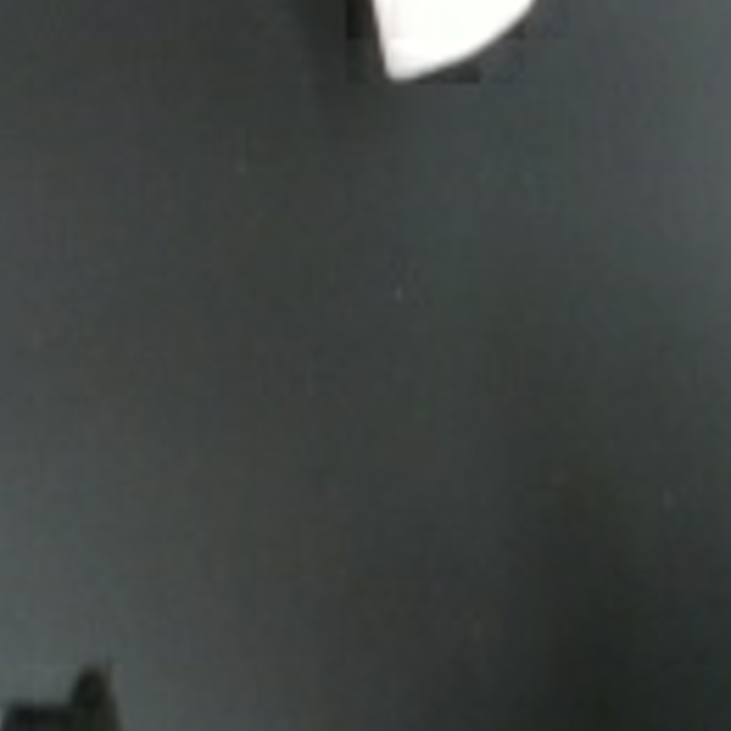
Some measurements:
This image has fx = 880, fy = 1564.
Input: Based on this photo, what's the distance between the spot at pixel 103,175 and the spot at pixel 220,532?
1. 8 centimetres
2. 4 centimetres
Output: 2.
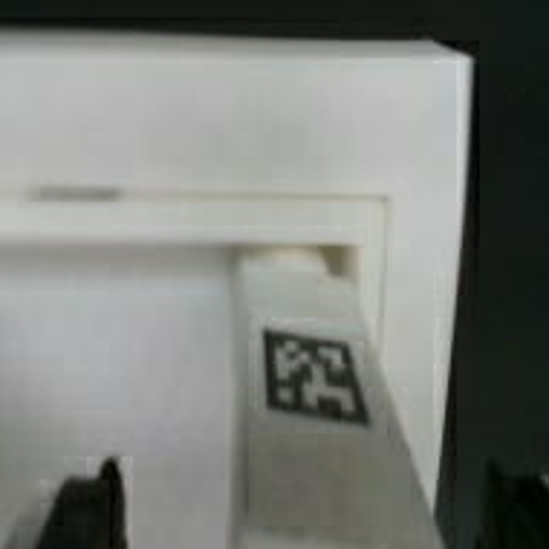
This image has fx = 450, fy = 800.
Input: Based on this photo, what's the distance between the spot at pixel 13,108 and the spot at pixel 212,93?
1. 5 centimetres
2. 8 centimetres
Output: 1.
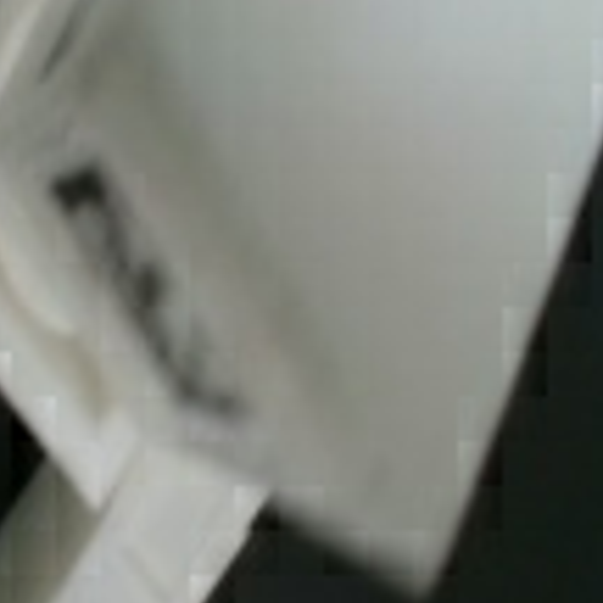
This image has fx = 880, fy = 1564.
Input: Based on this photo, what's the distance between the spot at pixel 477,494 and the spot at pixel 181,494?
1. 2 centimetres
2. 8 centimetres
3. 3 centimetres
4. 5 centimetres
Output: 2.
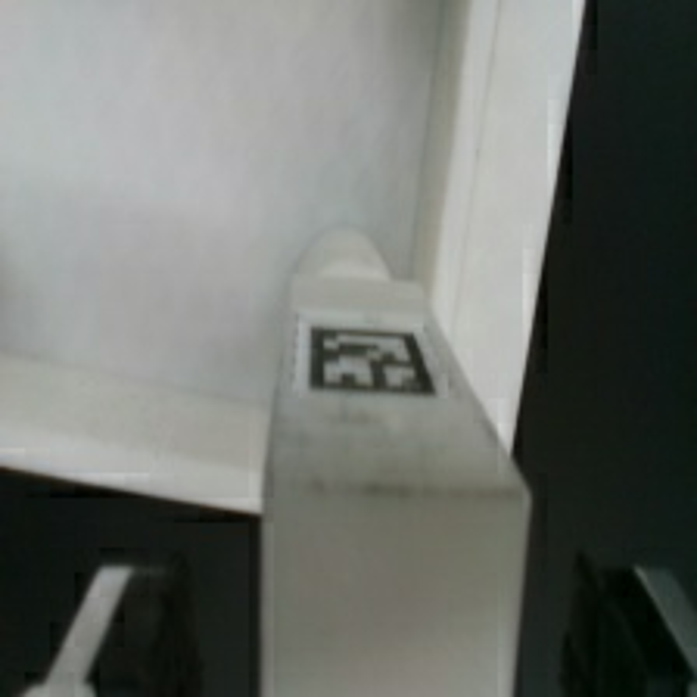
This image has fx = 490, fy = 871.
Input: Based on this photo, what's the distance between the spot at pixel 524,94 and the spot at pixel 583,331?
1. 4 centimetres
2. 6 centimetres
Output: 2.
